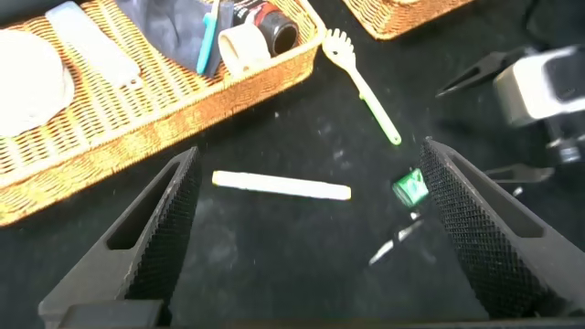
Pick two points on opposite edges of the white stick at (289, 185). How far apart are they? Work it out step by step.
True span ~ 15.3 cm
Endpoints: (212, 177), (350, 193)
Apparent span = sqrt((350 - 212)**2 + (193 - 177)**2) = 139 px
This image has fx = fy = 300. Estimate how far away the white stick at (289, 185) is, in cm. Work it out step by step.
Distance = focal length * true span / apparent span = 300 * 15.3 / 139 = 33.0 cm
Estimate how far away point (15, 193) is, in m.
0.26
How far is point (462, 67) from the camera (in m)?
0.43
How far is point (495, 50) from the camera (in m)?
0.45
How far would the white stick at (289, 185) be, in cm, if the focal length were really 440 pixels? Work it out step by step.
Distance = focal length * true span / apparent span = 440 * 15.3 / 139 = 48.4 cm
